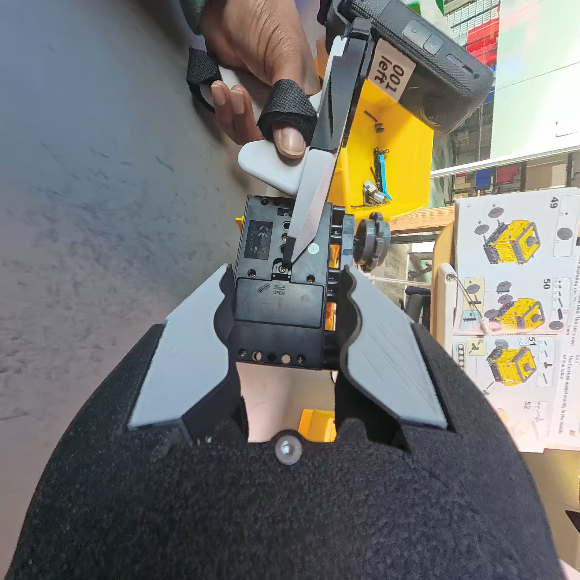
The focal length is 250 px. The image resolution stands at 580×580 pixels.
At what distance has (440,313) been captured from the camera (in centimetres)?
33.6

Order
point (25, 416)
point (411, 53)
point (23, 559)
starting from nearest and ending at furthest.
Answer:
point (23, 559) → point (25, 416) → point (411, 53)

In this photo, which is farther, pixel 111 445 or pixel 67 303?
pixel 67 303

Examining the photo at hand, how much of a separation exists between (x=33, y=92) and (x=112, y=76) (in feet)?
0.155

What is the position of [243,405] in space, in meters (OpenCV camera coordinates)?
(-0.049, 0.122, 0.260)

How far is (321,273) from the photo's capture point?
14.2 centimetres

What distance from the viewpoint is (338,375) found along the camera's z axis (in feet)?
0.275

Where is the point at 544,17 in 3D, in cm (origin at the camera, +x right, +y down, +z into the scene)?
(301.7, -323.2, 291.4)

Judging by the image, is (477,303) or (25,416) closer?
(25,416)

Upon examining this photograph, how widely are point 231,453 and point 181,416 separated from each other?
19 millimetres

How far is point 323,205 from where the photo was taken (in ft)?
0.472

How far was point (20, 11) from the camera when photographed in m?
0.127

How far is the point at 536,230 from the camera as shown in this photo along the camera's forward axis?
29.7 centimetres

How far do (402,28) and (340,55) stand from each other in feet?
0.166

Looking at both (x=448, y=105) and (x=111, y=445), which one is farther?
(x=448, y=105)

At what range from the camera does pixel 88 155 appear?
151 mm

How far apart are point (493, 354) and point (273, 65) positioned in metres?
0.405

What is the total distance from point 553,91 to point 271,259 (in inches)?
187.35

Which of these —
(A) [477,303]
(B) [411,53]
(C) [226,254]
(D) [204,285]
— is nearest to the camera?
(D) [204,285]

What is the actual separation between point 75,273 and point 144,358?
0.115 metres

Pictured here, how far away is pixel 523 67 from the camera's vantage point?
3053 mm

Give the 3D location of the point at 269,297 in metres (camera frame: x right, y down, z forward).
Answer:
(-0.011, 0.004, 0.137)

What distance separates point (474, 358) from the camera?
1.104ft
